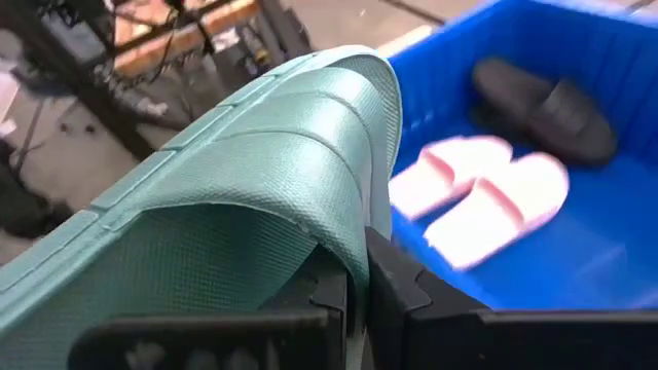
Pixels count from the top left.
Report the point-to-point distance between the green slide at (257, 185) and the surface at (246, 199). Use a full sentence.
Measured point to point, the green slide at (257, 185) and the surface at (246, 199) are 0.4 cm apart.

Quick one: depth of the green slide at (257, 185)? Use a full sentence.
The green slide at (257, 185) has a depth from the camera of 7.6 cm.

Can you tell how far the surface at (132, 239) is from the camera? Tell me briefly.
The scene depth at the surface at (132, 239) is 9.1 cm.

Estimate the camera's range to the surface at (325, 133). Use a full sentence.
The surface at (325, 133) lies at roughly 9.8 cm from the camera.

